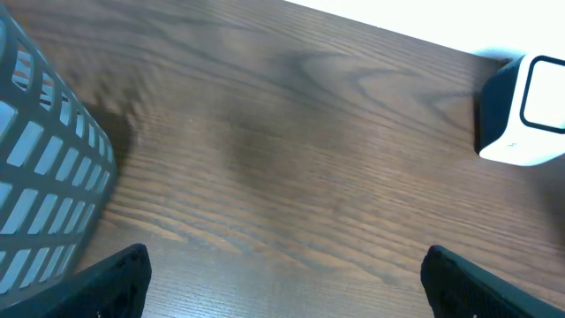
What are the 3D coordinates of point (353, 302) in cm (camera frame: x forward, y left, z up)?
(31.7, -7.5, -15.8)

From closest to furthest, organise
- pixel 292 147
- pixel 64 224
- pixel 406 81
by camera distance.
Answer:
pixel 64 224, pixel 292 147, pixel 406 81

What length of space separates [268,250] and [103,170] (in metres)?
0.19

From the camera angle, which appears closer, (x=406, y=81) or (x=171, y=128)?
(x=171, y=128)

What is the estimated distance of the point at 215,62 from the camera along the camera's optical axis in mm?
372

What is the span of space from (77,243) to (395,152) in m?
0.37

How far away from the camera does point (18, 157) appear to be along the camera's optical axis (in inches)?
6.58

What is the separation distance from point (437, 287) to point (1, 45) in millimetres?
212

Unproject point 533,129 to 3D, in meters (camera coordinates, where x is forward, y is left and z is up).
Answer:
(0.332, -0.291, 0.036)

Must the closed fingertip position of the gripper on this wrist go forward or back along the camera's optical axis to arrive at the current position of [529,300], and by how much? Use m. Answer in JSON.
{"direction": "back", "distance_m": 0.034}

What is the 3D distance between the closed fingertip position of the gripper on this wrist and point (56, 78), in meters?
0.21

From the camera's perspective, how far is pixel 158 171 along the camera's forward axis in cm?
32.3

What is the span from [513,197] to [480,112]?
0.409 ft

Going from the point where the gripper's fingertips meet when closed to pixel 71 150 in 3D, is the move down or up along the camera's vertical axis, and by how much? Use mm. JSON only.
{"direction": "up", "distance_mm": 41}

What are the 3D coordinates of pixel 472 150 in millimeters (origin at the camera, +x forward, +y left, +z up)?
(397, -261, 13)

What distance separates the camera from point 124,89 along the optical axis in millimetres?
343

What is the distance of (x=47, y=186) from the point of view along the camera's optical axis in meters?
0.20

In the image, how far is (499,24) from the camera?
38.3cm

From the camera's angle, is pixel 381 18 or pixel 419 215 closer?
pixel 419 215

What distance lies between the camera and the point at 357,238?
33.8 centimetres

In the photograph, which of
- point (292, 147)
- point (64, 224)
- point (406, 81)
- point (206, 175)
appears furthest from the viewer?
point (406, 81)

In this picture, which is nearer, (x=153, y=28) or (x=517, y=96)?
(x=517, y=96)

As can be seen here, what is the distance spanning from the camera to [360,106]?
0.39 meters

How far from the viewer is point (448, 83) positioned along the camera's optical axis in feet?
1.39

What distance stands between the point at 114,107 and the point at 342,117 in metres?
0.28

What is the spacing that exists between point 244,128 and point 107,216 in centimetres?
17.9

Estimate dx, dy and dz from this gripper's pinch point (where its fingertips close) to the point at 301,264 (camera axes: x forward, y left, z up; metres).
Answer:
(0.224, -0.018, -0.083)
